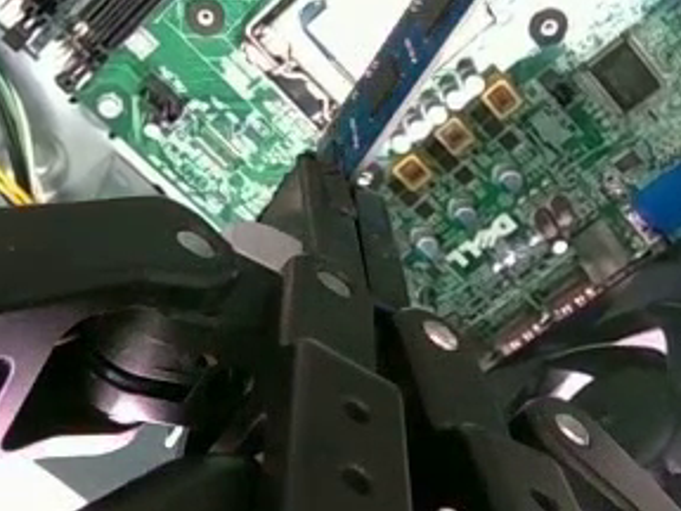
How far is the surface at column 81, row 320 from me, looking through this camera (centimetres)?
about 10.6cm
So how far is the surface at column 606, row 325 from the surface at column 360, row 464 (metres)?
about 0.214m
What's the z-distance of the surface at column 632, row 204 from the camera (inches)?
about 12.9in
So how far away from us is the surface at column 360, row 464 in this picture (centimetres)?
about 8.5cm
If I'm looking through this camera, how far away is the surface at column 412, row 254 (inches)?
about 13.2in
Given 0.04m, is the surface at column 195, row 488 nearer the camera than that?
no
